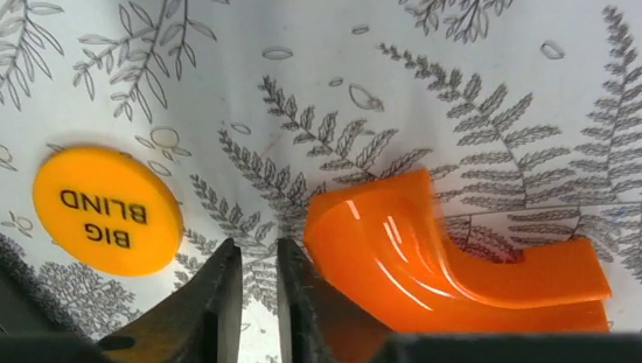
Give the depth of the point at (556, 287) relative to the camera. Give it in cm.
12.8
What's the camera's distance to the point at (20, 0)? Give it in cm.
11.6
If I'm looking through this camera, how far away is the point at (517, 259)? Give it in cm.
14.3
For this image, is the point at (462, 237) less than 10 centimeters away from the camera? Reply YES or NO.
NO.
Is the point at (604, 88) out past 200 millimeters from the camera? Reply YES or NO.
NO.
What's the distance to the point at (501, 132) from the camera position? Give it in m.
0.122
